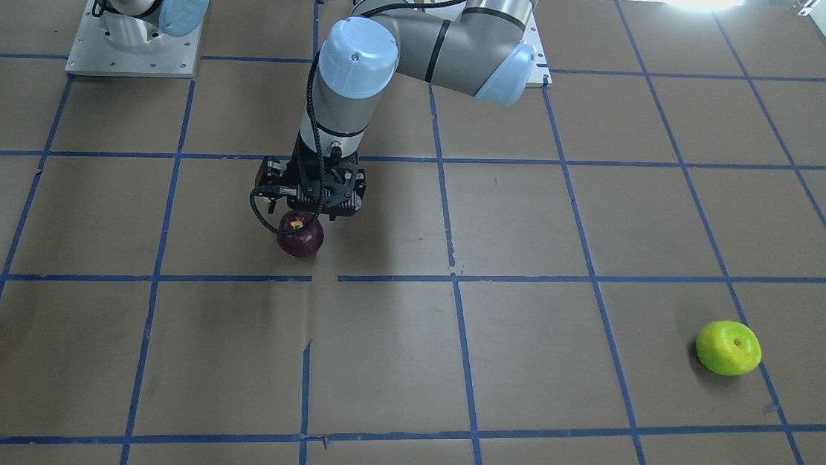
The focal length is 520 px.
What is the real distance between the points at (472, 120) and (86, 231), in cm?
74.0
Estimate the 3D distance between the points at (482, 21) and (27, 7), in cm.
104.8
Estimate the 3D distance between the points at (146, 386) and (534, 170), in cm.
76.2
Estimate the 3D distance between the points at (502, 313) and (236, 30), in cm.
79.1
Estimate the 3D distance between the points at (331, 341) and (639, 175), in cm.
66.6
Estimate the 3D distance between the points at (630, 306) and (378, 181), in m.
0.473
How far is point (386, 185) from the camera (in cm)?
94.9
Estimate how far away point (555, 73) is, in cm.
110.5
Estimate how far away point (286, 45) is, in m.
1.106
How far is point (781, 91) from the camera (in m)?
1.109
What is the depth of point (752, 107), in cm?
109.0
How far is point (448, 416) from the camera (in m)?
0.758
